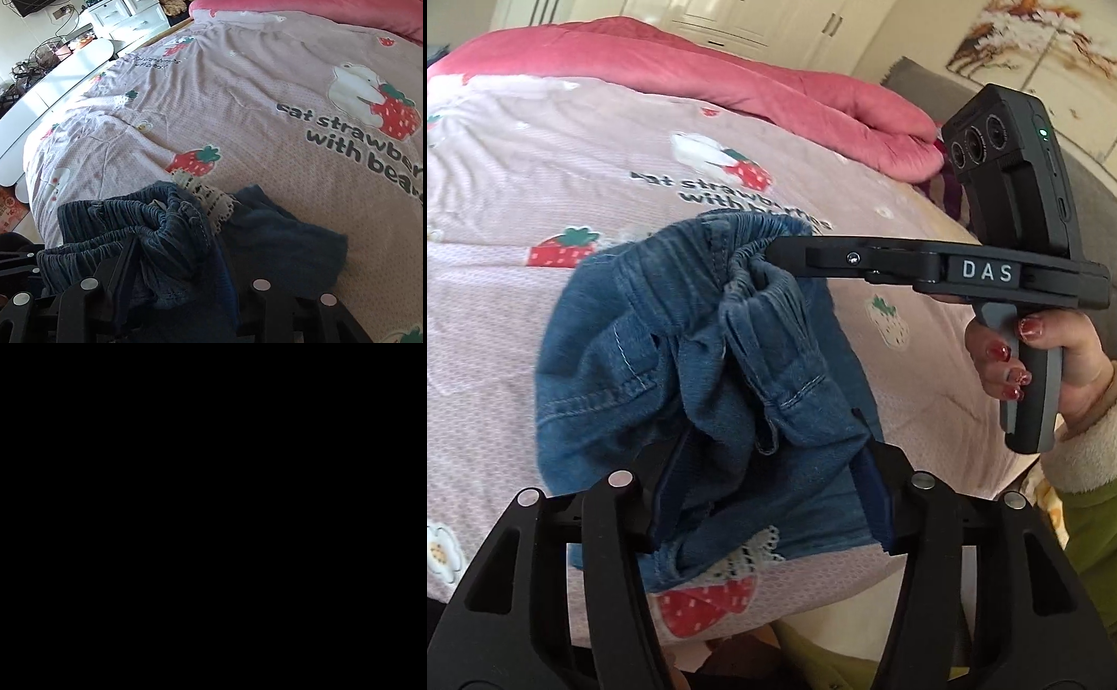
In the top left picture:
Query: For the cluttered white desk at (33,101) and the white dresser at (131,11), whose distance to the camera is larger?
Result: the white dresser
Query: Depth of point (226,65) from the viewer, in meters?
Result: 0.430 meters.
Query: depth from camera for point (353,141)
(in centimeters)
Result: Around 22.1 centimeters.
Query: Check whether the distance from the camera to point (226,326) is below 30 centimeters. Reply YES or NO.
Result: YES
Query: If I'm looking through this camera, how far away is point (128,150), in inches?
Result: Roughly 14.0 inches from the viewpoint.
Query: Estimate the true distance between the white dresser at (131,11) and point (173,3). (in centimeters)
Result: It comes to 40.3 centimeters.
